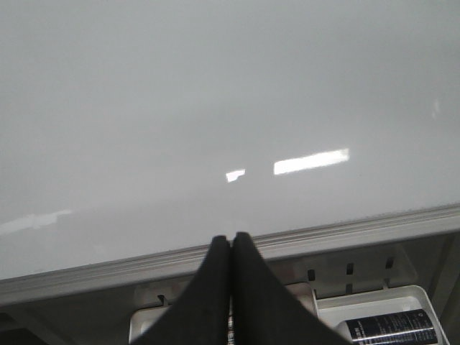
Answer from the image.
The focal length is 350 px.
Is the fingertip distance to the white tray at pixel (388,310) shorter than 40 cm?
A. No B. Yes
B.
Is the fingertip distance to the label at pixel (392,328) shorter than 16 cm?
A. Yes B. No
B.
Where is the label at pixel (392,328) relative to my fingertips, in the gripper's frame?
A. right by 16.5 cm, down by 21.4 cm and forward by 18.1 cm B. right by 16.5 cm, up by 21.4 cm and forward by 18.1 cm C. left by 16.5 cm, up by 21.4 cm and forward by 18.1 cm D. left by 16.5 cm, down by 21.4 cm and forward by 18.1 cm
A.
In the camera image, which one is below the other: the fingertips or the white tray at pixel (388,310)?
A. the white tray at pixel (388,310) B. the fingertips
A.
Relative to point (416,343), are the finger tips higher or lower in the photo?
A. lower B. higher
B.
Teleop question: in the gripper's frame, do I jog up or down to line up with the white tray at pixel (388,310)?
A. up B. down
B.
